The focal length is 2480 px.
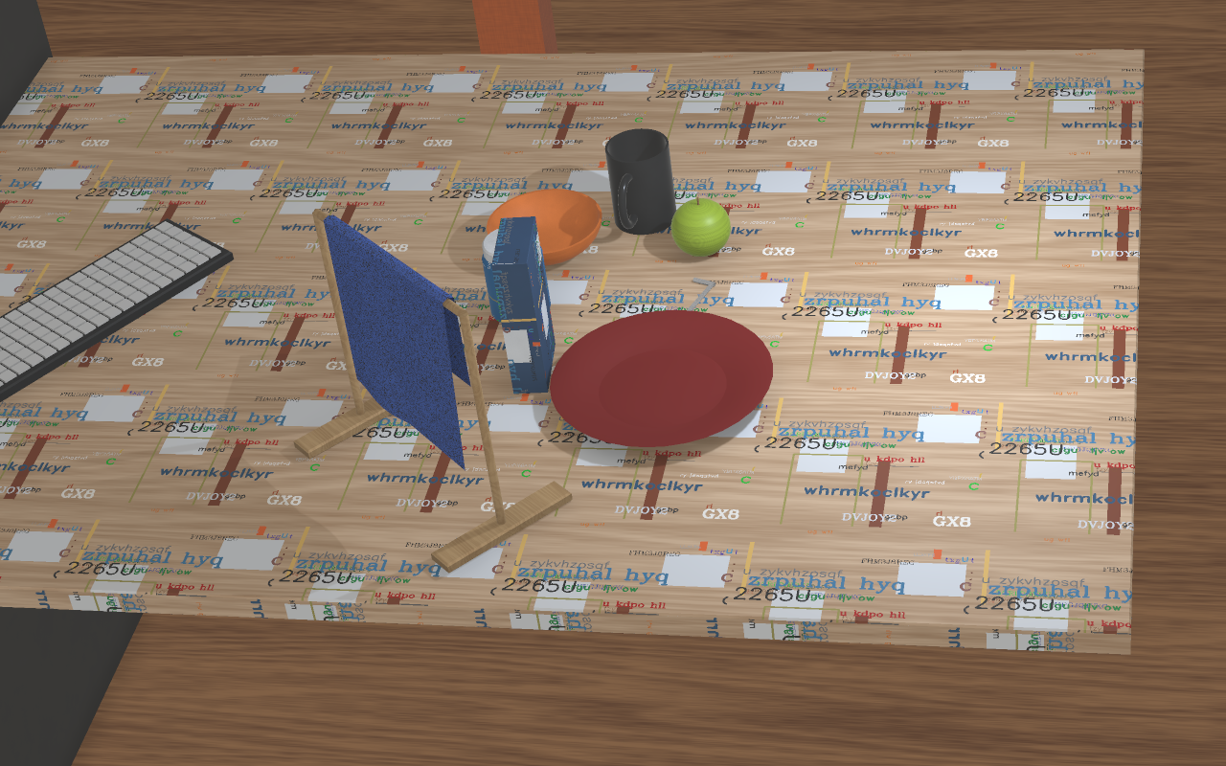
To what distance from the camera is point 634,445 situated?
8.593 ft

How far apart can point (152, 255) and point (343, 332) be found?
1.543 ft

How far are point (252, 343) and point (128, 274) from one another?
8.69 inches

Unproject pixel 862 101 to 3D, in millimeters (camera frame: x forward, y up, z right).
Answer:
(3154, 359, 317)

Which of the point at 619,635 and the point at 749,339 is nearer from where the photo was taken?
the point at 749,339

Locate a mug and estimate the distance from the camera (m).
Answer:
(641,181), 2.922 m

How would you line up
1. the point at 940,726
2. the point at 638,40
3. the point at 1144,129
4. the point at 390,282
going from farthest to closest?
the point at 638,40
the point at 1144,129
the point at 940,726
the point at 390,282

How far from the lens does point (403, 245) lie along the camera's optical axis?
3.01m

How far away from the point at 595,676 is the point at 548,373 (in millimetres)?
994

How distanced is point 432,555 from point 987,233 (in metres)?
0.80

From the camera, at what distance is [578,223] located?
2983 millimetres

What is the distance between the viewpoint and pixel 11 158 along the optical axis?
10.760ft

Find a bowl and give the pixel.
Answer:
[556,220]

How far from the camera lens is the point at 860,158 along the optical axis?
304.8 centimetres

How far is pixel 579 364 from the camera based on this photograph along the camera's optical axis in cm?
275.4

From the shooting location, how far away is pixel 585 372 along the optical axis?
9.009 feet

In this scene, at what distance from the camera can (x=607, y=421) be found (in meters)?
2.68

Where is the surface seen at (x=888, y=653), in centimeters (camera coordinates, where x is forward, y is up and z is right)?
(360.8, -39.4, 40.1)

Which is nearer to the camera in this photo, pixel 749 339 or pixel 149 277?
pixel 749 339
